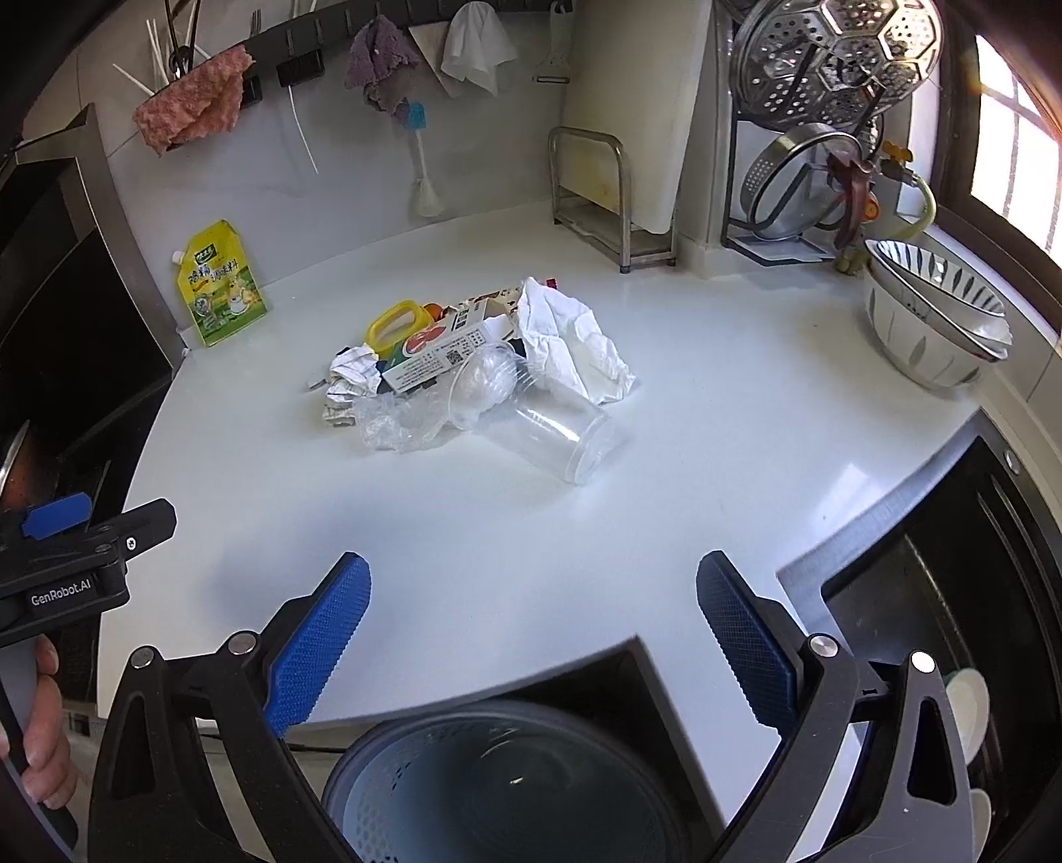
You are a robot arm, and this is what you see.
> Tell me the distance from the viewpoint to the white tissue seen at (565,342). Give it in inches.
12.3in.
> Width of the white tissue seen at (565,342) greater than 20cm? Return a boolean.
False
